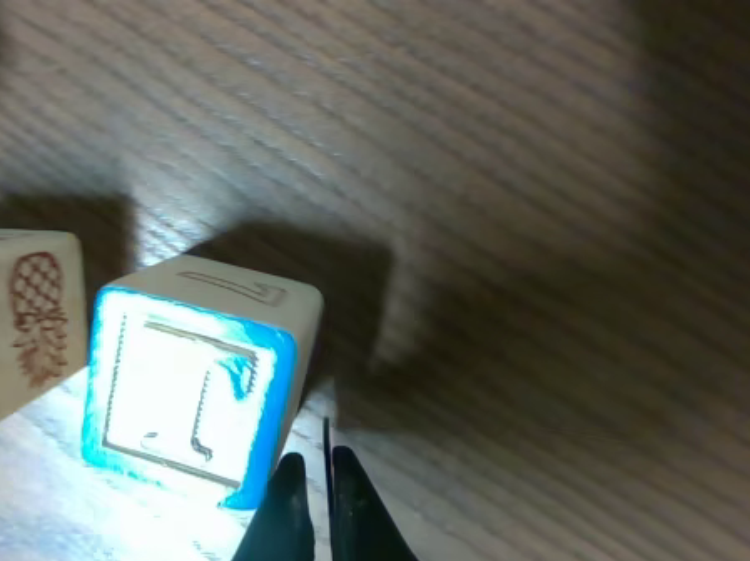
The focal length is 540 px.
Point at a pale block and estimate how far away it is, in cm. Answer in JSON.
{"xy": [204, 324], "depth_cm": 7.8}
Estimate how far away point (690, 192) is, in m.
0.09
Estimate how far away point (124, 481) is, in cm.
11.9
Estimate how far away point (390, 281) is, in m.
0.10
